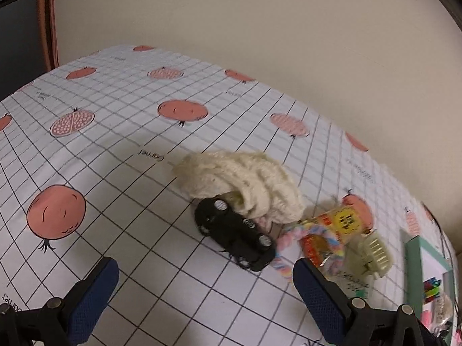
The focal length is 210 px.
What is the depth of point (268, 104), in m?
0.34
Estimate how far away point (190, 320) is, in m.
0.14
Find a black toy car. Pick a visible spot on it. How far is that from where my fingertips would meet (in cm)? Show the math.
Where the fingertips would meet: at (204, 254), depth: about 13.1 cm
Black toy car: at (252, 248), depth: about 14.9 cm
Forward = object depth - fingertip depth = 14.9 - 13.1 = 1.8 cm
Right of the fingertips: about 3.7 cm
Down from the fingertips: about 0.2 cm
Distance = sqrt(forward^2 + right^2 + down^2) = sqrt(1.8^2 + 3.7^2 + 0.2^2) = 4.1 cm
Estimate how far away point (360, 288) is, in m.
0.17
